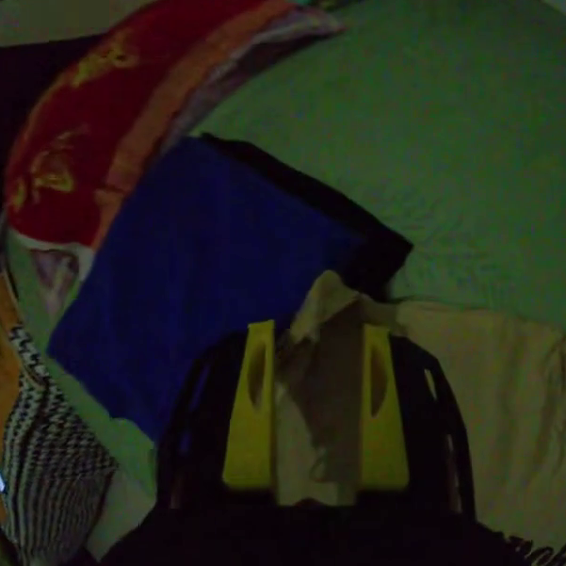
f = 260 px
Pixel <497, 294> sits 7.0 inches from the camera.
Relative to the camera, pixel <92, 350> sits at a depth of 9.1 inches.
The front-to-back separation from pixel <157, 386> back to pixel <120, 137> is 3.2 inches.
Relative to the camera, pixel <391, 175> sits at a depth of 9.2 inches.
Relative to the camera, pixel <347, 109> sits at a depth of 10.6 inches.
